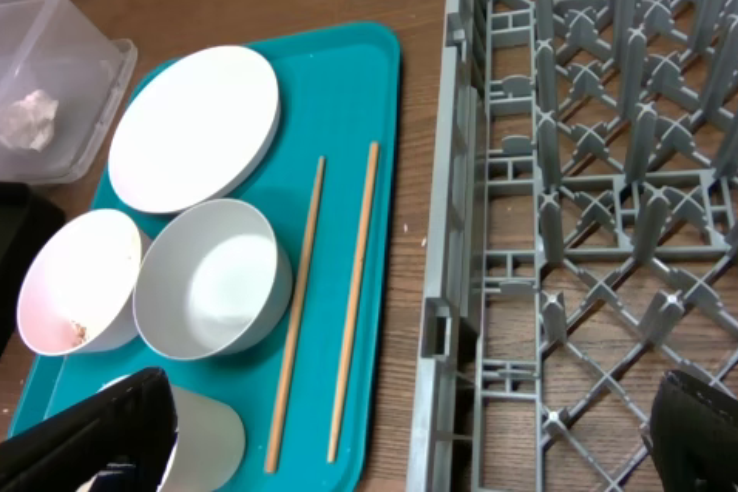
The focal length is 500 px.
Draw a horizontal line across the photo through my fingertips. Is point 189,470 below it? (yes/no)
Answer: Yes
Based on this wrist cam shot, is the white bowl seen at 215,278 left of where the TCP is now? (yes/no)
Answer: Yes
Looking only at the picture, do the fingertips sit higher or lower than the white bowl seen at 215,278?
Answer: Lower
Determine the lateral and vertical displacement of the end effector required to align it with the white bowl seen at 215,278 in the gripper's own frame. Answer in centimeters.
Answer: Left by 16.1 cm, down by 14.8 cm
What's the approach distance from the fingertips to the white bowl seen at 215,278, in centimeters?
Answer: 27.6 cm
